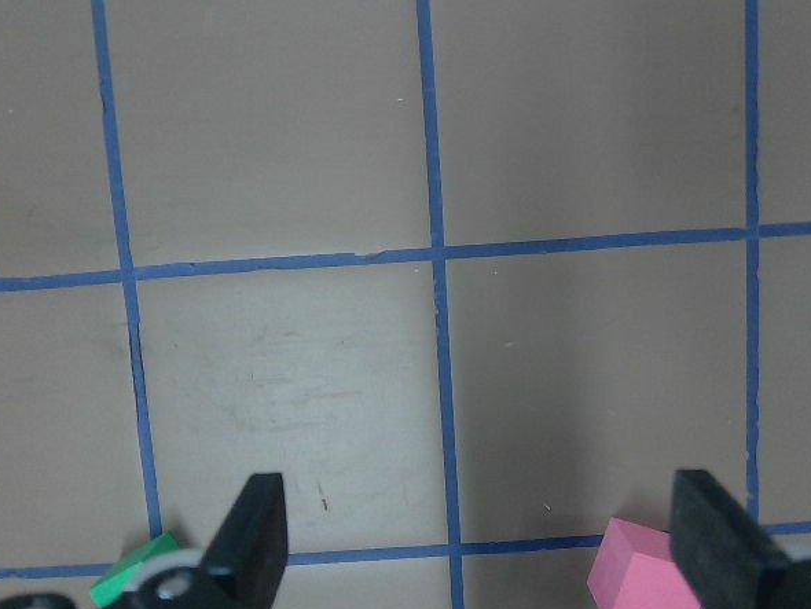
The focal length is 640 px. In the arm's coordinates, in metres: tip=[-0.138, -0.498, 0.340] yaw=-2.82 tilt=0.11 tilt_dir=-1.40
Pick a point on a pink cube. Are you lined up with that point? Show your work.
Pink cube: at (645, 598)
Where the gripper would land: (450, 337)
Offset right in the image ≈ 0.135 m
Offset up in the image ≈ -0.182 m
Image right, in the arm's axes = (cos(yaw), sin(yaw)) = (cos(-2.82), sin(-2.82)) = (-0.949, -0.316)
Image up, in the arm's axes = (-sin(yaw), cos(yaw)) = (0.316, -0.949)
Move = offset right · image right + offset up · image up = 0.135 · (-0.949, -0.316) + (-0.182) · (0.316, -0.949) = (-0.186, 0.130) m
Goal = tip + move = (-0.138, -0.498) + (-0.186, 0.130) = (-0.324, -0.368) m
Distance to move = √((-0.186)² + 0.130²) = 0.227 m
Lined up (within 0.02 m)? 0.227 ≥ 0.02, so no
